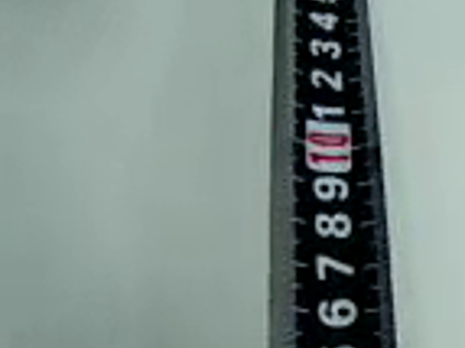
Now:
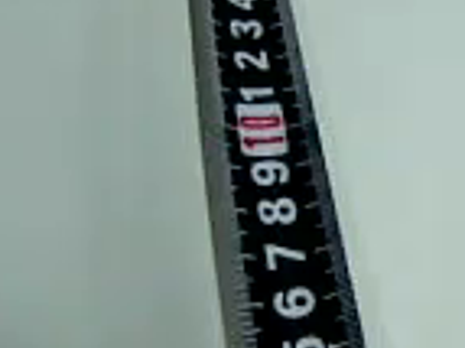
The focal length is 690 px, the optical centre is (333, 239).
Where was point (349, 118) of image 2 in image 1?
[398, 61]
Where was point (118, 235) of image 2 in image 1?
[180, 135]
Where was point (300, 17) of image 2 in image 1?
out of view
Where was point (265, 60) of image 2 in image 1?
out of view
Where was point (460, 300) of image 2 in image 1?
out of view
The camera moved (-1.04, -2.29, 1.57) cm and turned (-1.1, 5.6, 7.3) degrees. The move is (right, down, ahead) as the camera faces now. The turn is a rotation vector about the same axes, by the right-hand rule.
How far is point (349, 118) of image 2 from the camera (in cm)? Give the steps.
In image 1: (398, 61)
Lens distortion: too large to triangulate
Estimated depth: about 16.3 cm
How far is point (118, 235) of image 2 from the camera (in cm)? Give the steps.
In image 1: (180, 135)
Lens distortion: too large to triangulate
Estimated depth: about 15.2 cm
